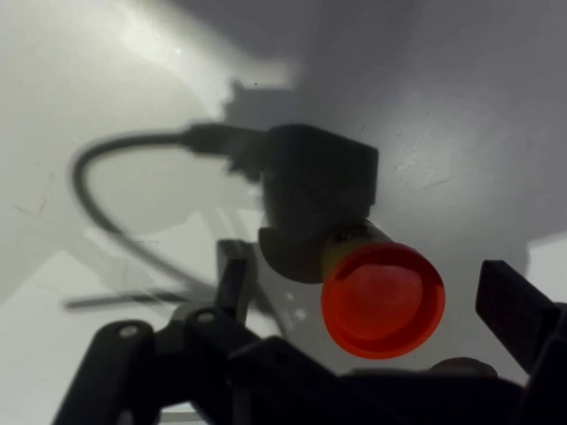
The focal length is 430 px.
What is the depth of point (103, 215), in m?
0.212
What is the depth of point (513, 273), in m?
0.143
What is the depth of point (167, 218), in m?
0.215
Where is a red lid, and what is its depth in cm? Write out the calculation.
Location: (384, 301)
Opposite edges: (321, 300), (445, 300)
Span in pixels = 445 − 321 = 124 px
Actual span ≈ 5.1 cm
Distance from the camera = focal length × actual span / span in pixels = 430 × 5.1 / 124 = 17.7 cm
